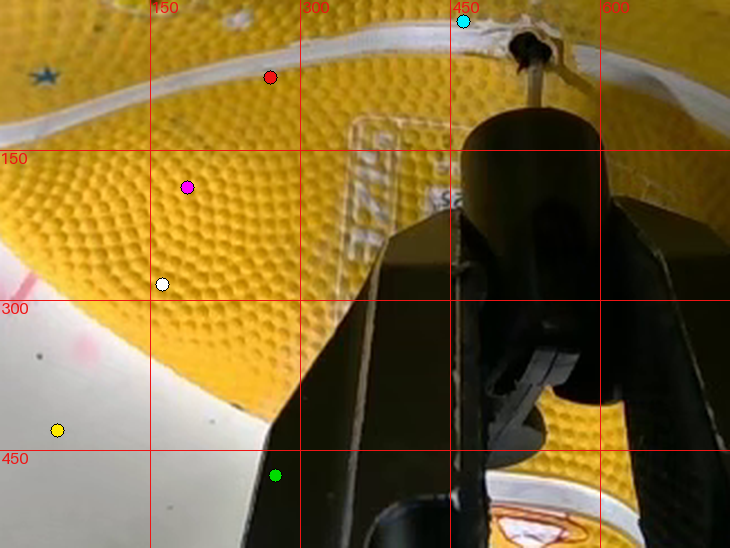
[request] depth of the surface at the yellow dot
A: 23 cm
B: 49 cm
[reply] A
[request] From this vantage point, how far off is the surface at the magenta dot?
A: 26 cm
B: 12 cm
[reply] B
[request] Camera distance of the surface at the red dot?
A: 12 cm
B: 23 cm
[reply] A
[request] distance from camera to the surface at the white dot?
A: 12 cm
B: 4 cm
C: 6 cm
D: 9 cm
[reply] A
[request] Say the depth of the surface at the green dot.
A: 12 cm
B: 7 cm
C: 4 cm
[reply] B
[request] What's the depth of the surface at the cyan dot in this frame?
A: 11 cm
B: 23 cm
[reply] A
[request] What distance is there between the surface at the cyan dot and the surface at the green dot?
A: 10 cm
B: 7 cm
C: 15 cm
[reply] B
